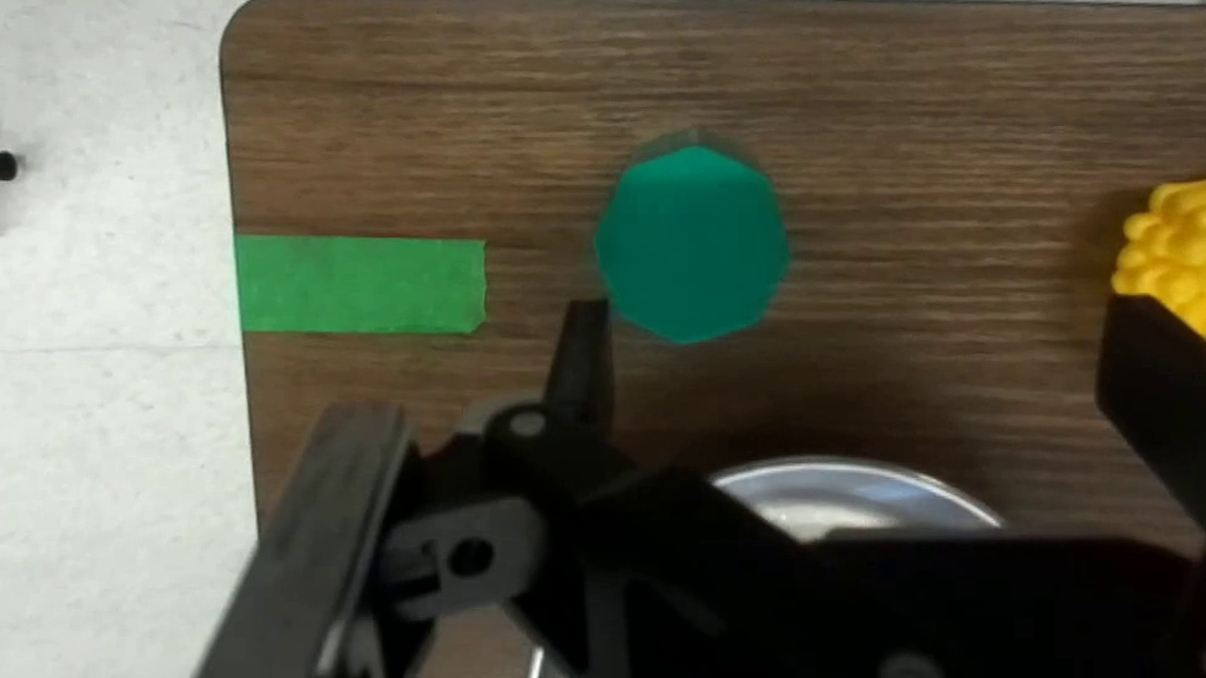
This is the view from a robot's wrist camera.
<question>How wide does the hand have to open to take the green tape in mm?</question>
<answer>24 millimetres</answer>
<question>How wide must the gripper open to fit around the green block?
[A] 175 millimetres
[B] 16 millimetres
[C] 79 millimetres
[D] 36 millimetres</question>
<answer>[D] 36 millimetres</answer>
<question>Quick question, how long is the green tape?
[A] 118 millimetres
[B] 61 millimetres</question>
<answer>[B] 61 millimetres</answer>
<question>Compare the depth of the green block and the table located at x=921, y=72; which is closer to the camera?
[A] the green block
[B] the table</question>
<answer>[A] the green block</answer>
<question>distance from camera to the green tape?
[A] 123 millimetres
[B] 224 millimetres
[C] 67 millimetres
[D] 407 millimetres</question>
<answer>[B] 224 millimetres</answer>
